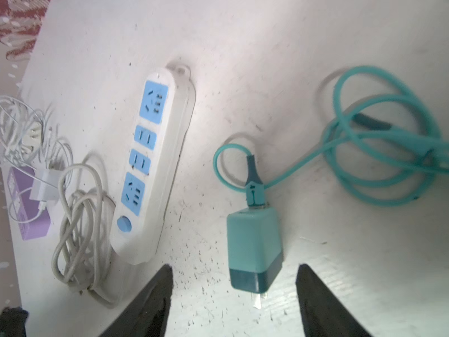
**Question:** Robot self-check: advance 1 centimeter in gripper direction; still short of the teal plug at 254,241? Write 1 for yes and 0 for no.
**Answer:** 1

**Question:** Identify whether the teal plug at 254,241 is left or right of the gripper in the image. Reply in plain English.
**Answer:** With the gripper as reference, the teal plug at 254,241 sits to the right.

